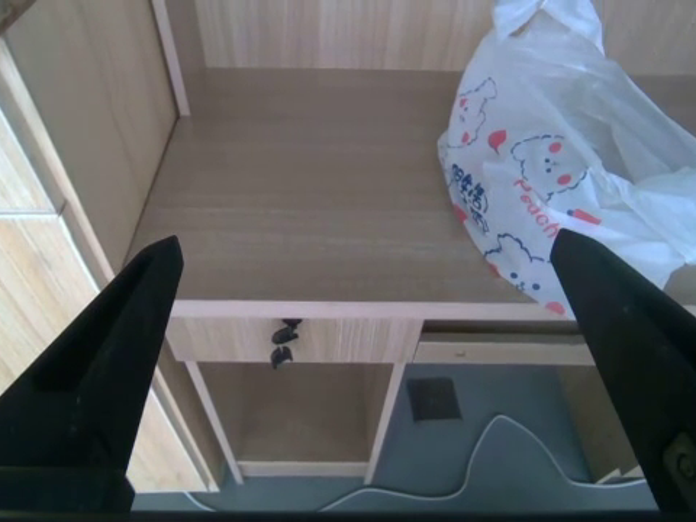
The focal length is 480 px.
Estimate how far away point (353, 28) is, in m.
0.675
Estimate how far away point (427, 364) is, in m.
1.177
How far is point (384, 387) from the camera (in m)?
0.677
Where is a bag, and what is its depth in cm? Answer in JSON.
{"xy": [567, 157], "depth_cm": 39.4}
